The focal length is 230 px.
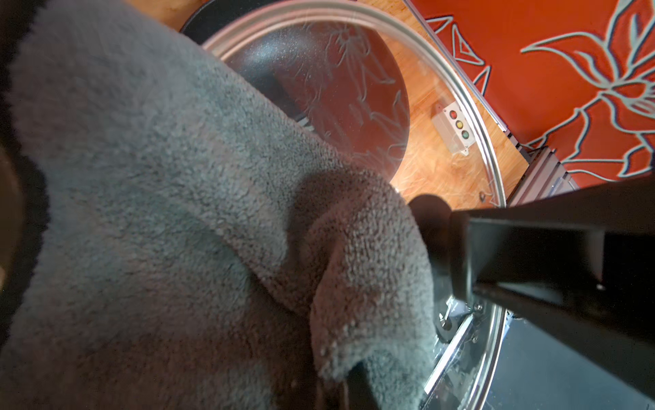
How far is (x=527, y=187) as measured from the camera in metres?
0.497

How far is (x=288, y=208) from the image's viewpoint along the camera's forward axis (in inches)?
3.92

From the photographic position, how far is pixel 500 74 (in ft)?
1.705

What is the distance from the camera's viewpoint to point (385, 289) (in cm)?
7.3

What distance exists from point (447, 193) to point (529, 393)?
1.216ft

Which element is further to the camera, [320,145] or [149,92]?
[320,145]

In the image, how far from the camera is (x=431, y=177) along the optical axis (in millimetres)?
428

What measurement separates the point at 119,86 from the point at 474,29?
65.8cm

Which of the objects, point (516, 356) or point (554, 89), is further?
point (554, 89)

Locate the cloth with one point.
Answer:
[177, 213]

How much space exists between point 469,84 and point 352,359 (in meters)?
0.618

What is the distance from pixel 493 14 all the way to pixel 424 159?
32.1 cm

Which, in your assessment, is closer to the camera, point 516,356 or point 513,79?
point 516,356

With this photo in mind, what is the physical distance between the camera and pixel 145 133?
7.0 cm

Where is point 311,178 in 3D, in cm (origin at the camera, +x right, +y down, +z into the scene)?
(-0.9, -0.8, 10.1)

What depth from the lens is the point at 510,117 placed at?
1.836 feet

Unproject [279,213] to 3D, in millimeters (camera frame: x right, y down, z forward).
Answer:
(-22, 6, 98)

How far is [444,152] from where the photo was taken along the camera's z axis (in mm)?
446
